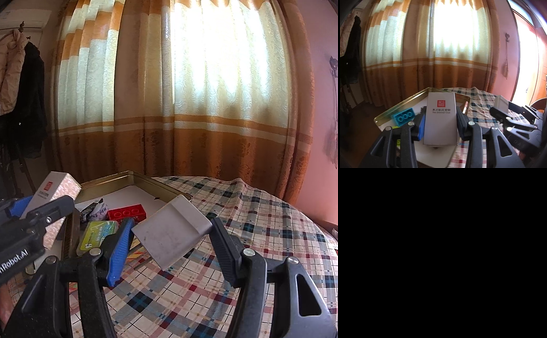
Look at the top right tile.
Operator: Give me the direct distance from the gold metal tray at column 402, row 104 to point column 412, row 42.
Robot: 62.1cm
Operator: At what distance from the camera does the small pinkish tube at column 465, row 106 appear?
Robot: Around 23.5cm.
Operator: Give me the range from the camera to the gold metal tray at column 402, row 104.
Robot: About 22.6cm from the camera.
Operator: I want to know how far point column 471, row 117 is from the blue brick at column 404, row 116.
Robot: Around 22.4cm.
